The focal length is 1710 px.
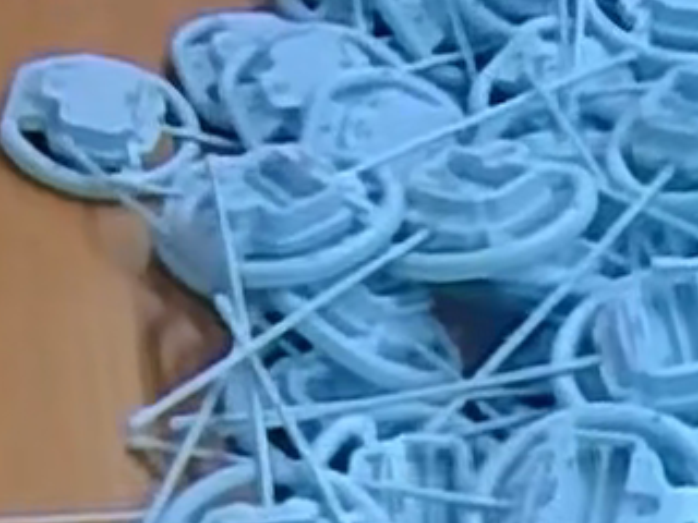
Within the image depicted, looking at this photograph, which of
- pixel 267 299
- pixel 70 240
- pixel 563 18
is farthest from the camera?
pixel 563 18

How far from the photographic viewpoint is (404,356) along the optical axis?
76.1 cm

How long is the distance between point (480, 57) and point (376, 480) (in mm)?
308

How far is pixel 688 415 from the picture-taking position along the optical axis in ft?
2.232

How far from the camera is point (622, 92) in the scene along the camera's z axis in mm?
841

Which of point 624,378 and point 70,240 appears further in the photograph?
point 70,240

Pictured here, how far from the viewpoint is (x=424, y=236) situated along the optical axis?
750 millimetres

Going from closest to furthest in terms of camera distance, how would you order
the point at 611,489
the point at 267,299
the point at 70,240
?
the point at 611,489 < the point at 267,299 < the point at 70,240

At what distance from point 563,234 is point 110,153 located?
0.741 feet

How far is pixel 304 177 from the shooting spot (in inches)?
29.92

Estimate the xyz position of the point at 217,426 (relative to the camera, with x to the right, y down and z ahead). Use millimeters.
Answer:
(-55, 69, 716)

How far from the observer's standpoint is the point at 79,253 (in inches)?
31.56

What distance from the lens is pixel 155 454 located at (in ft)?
2.366

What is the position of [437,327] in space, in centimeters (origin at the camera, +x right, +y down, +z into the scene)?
(4.0, 3.0, 76.9)

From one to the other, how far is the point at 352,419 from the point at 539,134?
0.630 ft

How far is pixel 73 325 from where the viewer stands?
0.762 meters

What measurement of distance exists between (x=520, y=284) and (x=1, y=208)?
0.255 m

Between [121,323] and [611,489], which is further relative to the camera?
[121,323]

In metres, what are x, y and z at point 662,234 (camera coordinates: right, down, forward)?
(0.140, -0.012, 0.770)

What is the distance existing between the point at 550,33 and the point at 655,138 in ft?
0.462

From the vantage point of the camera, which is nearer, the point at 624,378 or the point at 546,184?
the point at 624,378

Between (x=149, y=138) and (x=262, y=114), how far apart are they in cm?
6.0

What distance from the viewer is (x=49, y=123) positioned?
83.7 cm
